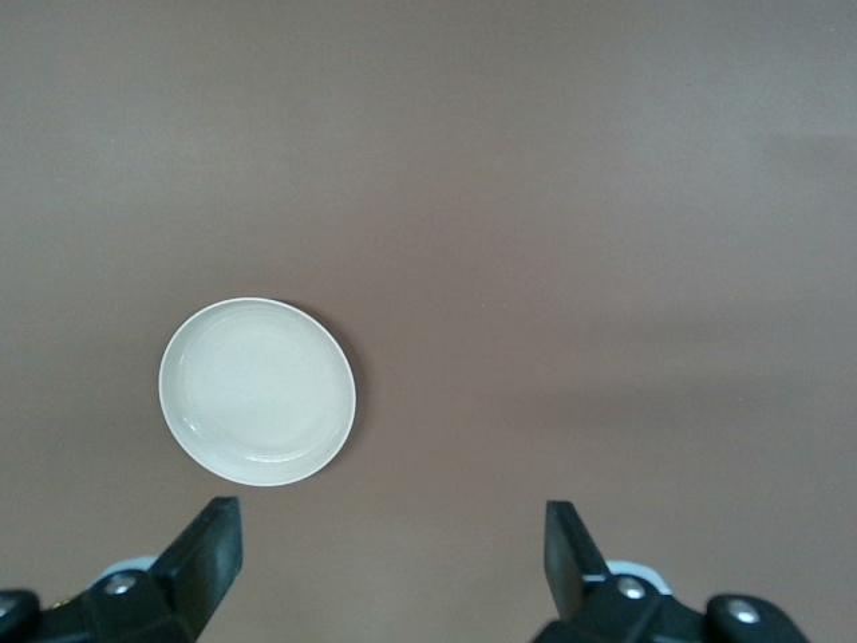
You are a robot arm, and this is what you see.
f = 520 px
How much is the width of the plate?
Just about 0.197 m.

